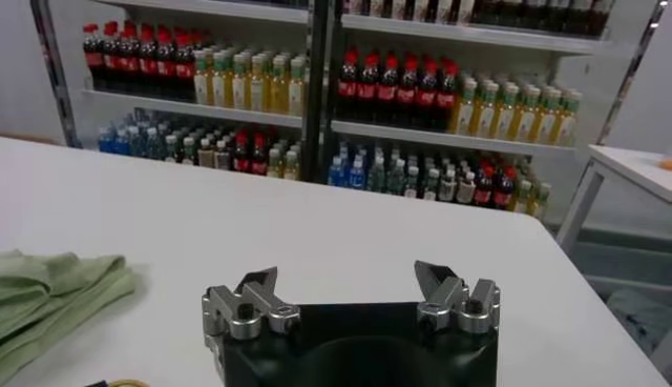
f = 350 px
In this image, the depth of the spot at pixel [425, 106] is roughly 1.25 m.
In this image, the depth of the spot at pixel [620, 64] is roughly 1.07 m.
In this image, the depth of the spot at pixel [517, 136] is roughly 1.25 m.
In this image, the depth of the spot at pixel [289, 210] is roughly 0.54 m.
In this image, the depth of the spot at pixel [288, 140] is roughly 1.50 m.
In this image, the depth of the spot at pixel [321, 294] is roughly 0.39 m.
